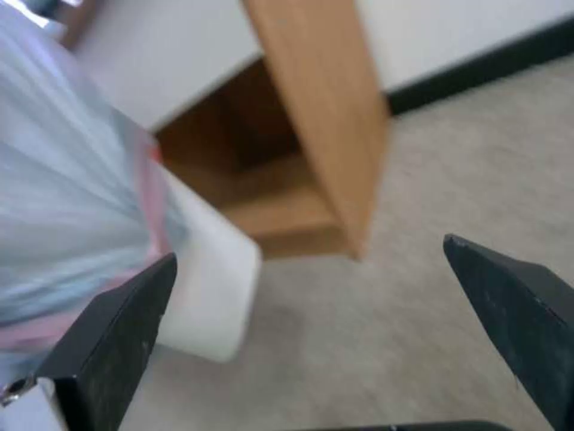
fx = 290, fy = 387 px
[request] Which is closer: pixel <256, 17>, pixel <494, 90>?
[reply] Pixel <256, 17>.
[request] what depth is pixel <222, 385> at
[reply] 49cm.
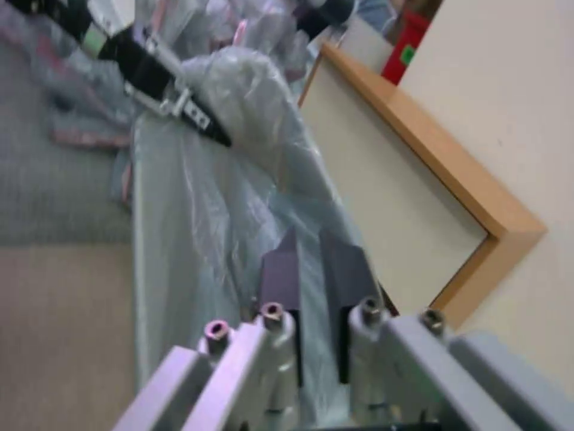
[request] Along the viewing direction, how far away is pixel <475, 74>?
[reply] 67cm.
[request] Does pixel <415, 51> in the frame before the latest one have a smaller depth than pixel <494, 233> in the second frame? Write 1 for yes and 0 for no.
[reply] 0
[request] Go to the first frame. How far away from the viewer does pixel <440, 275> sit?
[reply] 40cm.
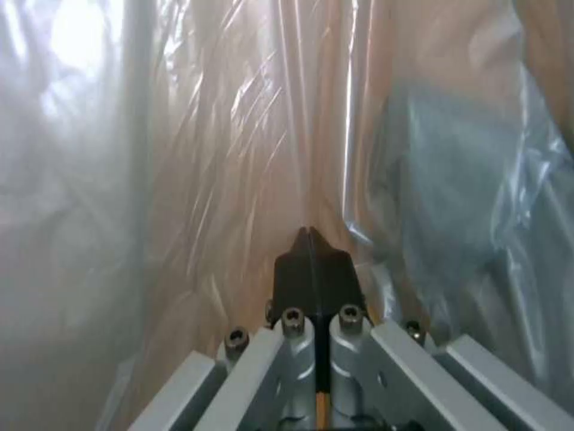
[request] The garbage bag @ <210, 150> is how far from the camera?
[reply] 15cm.
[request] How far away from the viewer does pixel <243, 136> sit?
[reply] 16cm.
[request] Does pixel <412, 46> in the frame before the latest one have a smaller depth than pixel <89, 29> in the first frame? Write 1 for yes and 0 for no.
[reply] 0
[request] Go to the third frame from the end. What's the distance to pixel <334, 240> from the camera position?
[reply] 51cm.
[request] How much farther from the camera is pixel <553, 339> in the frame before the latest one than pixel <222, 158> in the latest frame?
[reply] 42cm.
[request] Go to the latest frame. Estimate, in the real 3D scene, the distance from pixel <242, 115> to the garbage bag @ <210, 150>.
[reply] 2cm.
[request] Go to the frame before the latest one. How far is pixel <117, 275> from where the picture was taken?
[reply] 58cm.
